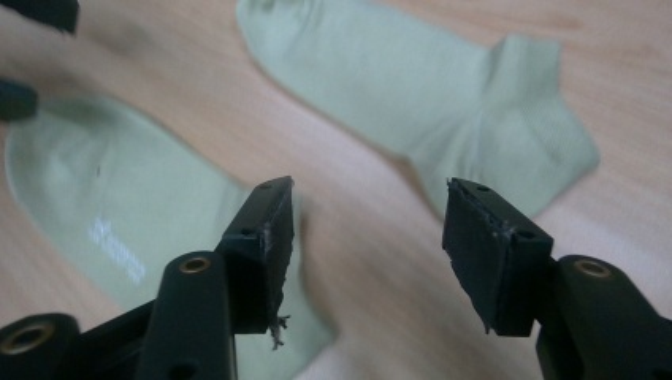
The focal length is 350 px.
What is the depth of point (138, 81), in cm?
20.3
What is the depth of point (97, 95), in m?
0.203
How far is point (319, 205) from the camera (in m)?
0.162
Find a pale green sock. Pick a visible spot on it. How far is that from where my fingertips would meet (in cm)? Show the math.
Where the fingertips would meet: pixel (362, 216), depth ≈ 11.2 cm
Pale green sock: pixel (454, 102), depth ≈ 17.1 cm
Ahead = object depth - fingertip depth = 17.1 - 11.2 = 5.9 cm
Right of the fingertips ≈ 5.0 cm
Down from the fingertips ≈ -5.2 cm
Straight-line distance = sqrt(ahead^2 + right^2 + down^2) = sqrt(5.9^2 + 5.0^2 + (-5.2)^2) = 9.3 cm
